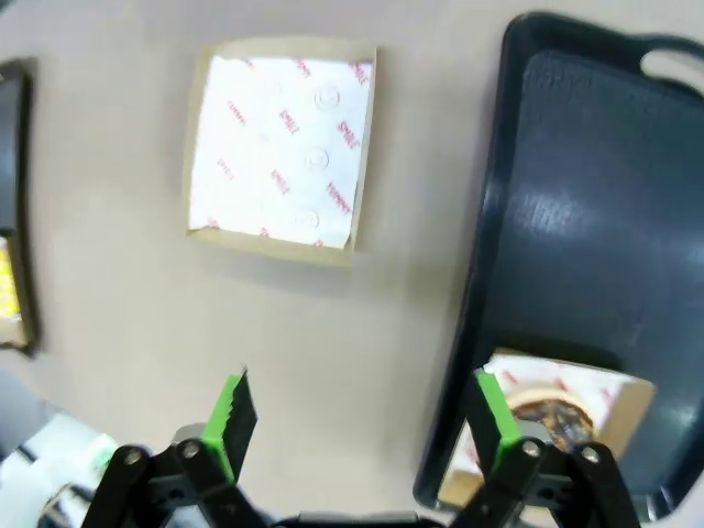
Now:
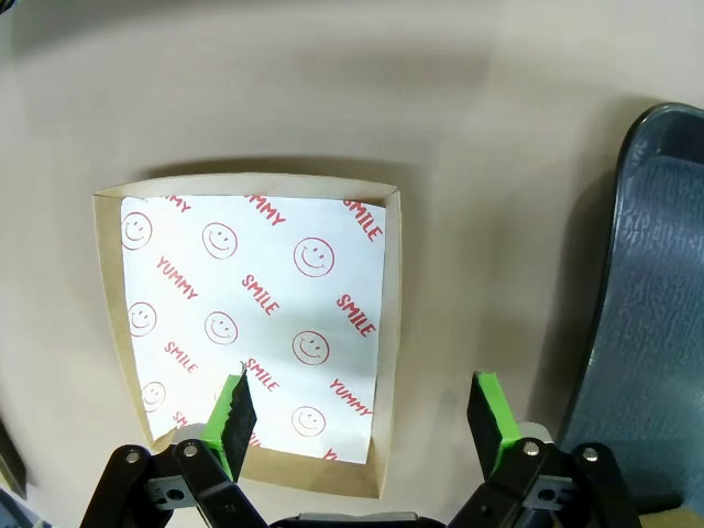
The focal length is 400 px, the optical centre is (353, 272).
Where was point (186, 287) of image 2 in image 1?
[241, 120]
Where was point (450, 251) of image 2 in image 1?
[409, 97]
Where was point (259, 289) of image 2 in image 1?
[289, 119]
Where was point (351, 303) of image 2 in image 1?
[346, 127]
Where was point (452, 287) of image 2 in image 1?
[410, 120]
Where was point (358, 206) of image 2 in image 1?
[355, 67]
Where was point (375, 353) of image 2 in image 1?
[359, 162]
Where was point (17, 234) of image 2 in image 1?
[110, 100]
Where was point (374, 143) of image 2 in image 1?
[368, 36]
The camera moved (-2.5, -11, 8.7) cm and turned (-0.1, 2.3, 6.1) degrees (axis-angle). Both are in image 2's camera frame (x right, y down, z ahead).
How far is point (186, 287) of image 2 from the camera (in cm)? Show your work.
In image 1: (241, 120)
Lens distortion: too large to triangulate
Depth by eye ≈ 18.0 cm
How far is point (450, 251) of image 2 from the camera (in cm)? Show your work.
In image 1: (409, 97)
Lens distortion: too large to triangulate
Depth by eye ≈ 15.9 cm
